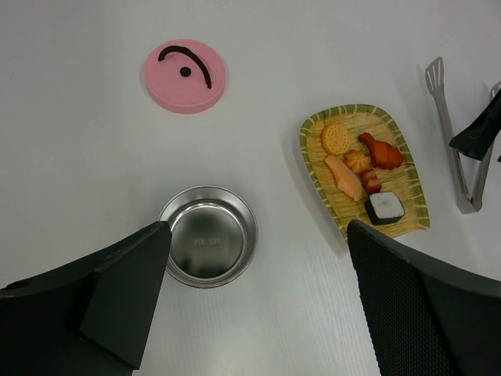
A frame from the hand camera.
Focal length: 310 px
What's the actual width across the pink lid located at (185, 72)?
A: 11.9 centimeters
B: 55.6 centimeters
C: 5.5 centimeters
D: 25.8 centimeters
A: 11.9 centimeters
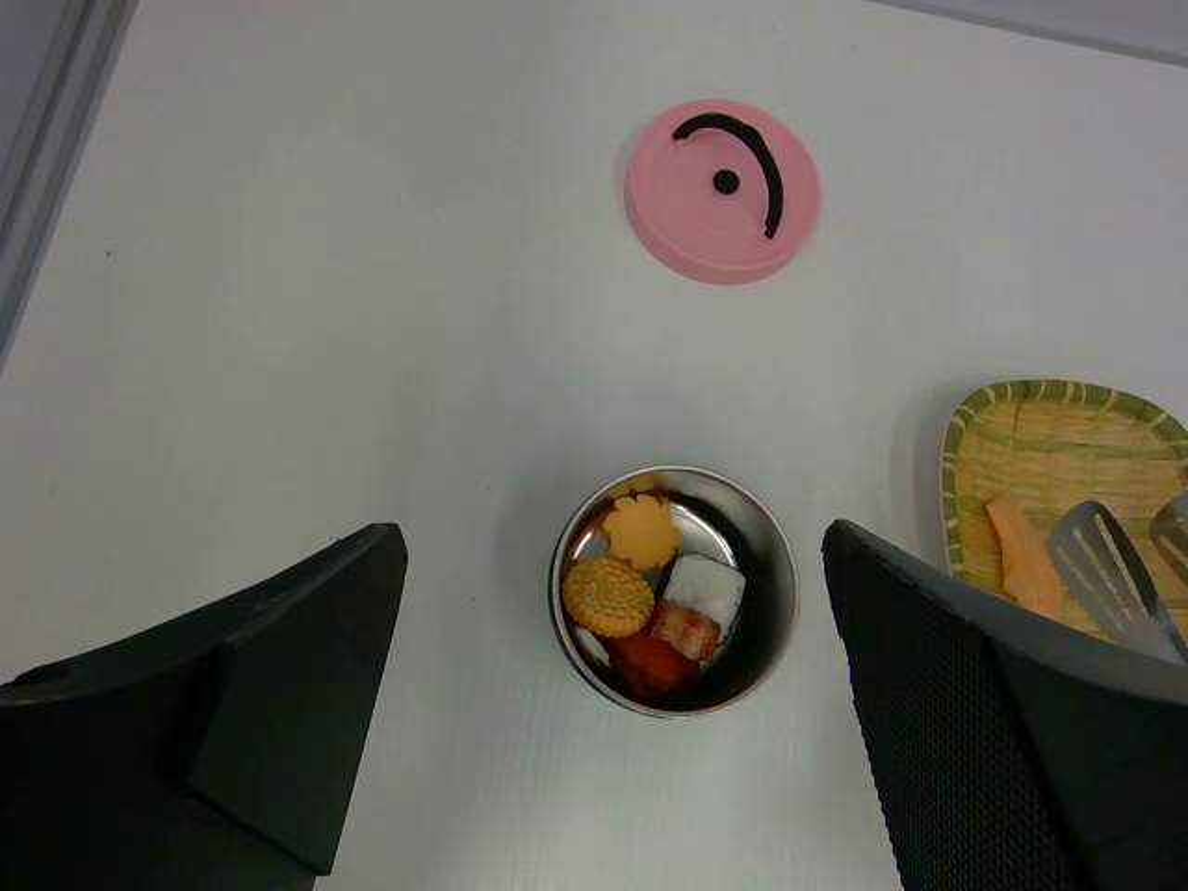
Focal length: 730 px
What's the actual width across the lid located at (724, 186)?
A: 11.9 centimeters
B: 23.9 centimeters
A: 11.9 centimeters
